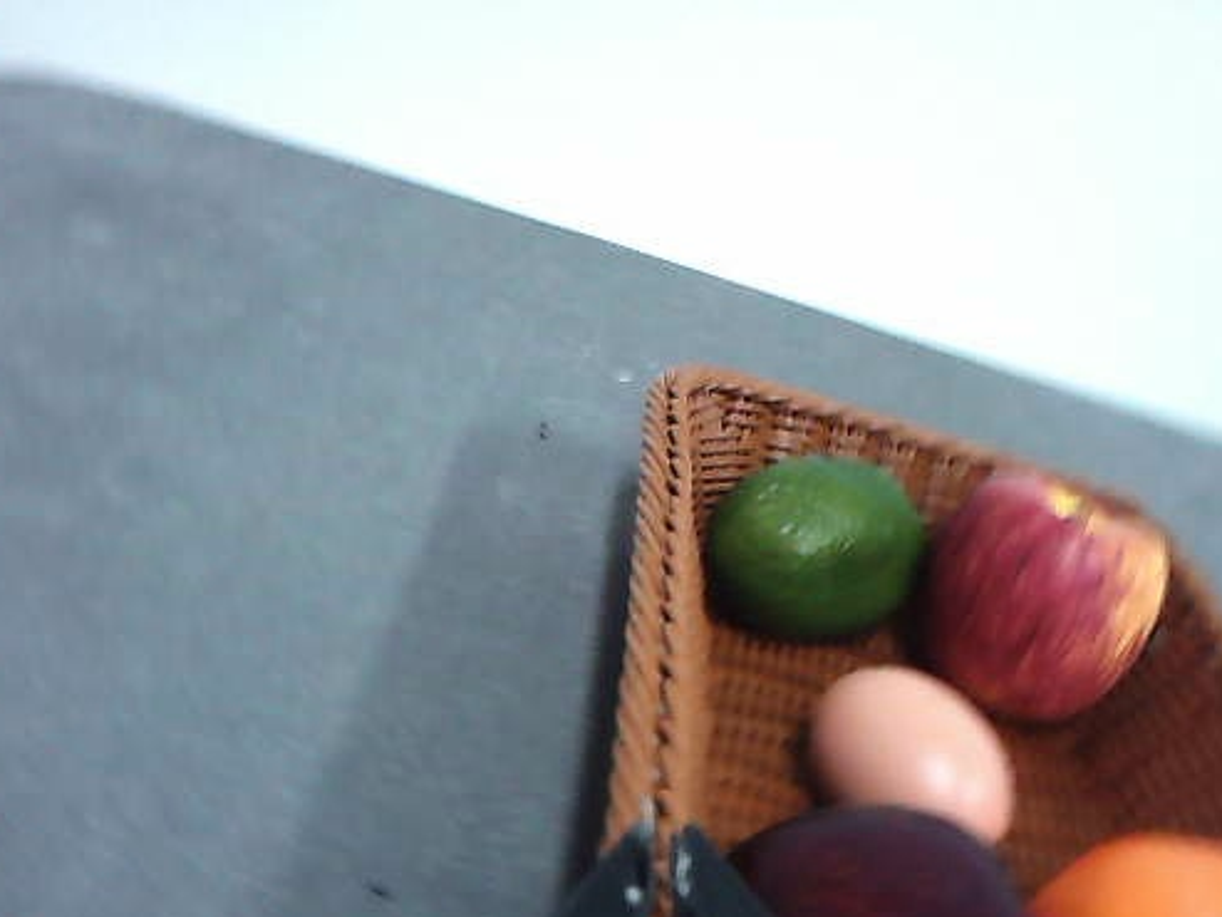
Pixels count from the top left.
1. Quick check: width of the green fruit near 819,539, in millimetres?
Around 69 millimetres across.
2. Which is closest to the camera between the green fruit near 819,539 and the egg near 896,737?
The egg sits closer.
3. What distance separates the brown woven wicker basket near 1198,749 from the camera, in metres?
That's 0.337 metres.
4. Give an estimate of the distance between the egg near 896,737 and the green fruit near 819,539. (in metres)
Around 0.076 metres.
